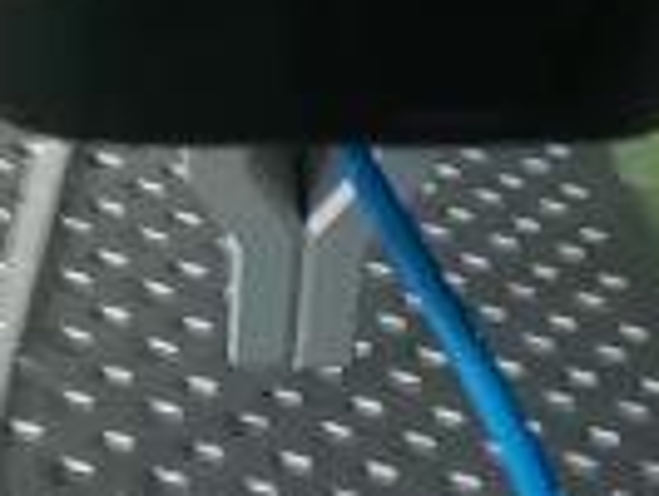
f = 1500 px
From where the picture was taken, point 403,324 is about 38 cm away.
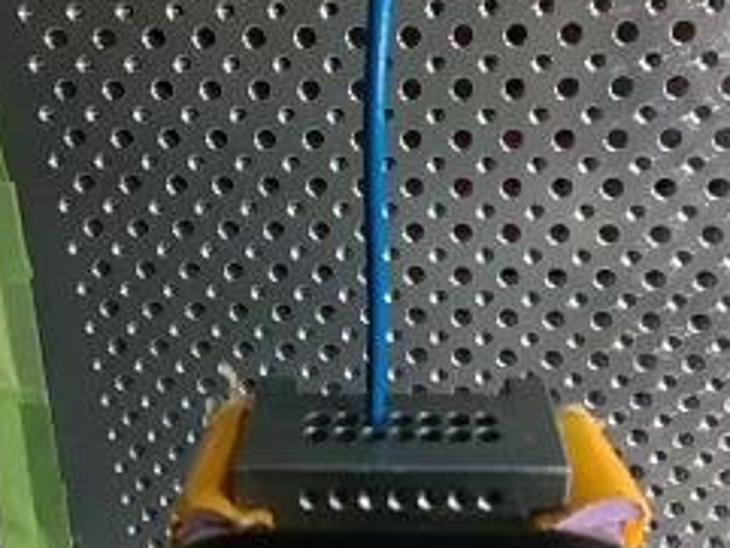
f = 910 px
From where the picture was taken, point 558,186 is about 37 cm away.
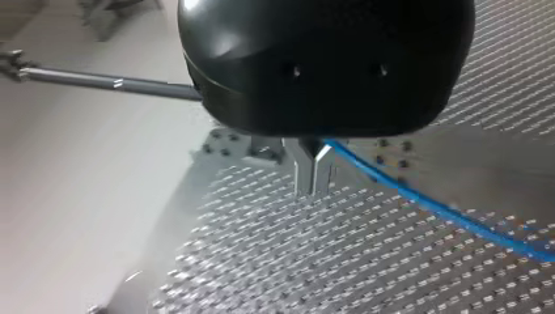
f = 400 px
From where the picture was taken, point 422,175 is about 49 cm away.
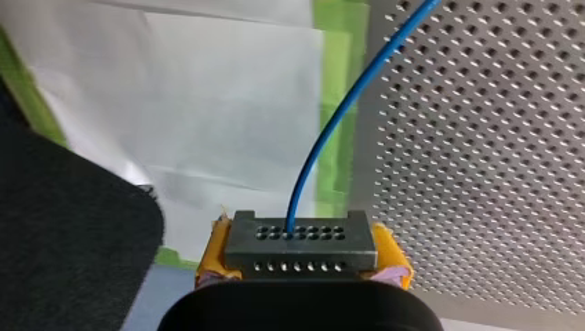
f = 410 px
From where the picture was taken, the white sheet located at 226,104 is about 50 cm away.
